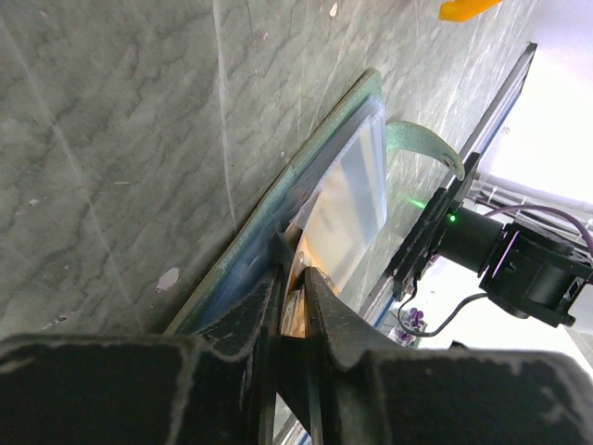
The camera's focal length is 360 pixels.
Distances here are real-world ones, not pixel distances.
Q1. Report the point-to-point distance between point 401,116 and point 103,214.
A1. 17 centimeters

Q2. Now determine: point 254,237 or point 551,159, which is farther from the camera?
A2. Point 551,159

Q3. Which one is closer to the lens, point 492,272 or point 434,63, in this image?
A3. Point 434,63

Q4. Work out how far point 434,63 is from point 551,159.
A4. 54 centimeters

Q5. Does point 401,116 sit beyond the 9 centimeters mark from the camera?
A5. Yes

